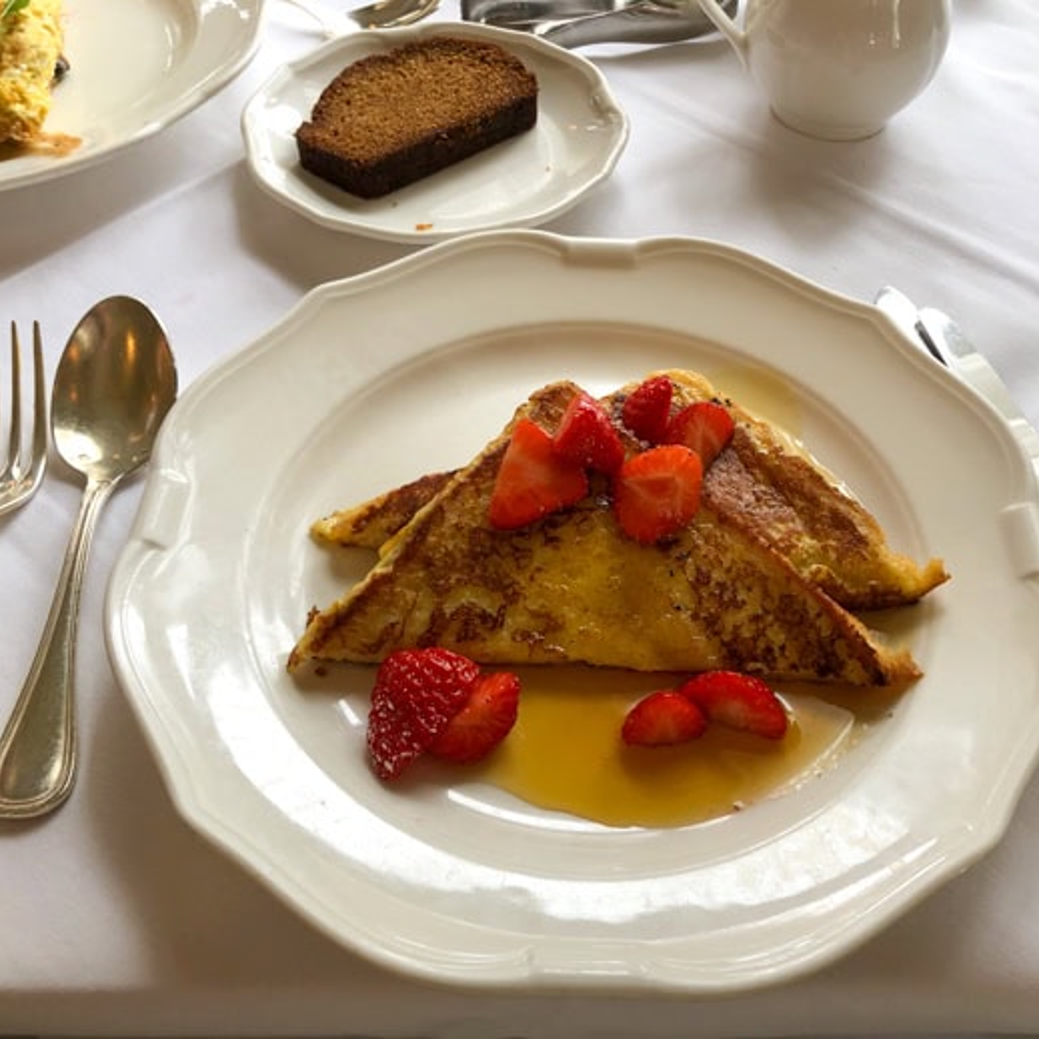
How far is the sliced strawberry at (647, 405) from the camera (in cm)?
34.8
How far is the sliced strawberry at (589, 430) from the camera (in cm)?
33.2
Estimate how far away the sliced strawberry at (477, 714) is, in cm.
29.0
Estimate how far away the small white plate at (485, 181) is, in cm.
48.2
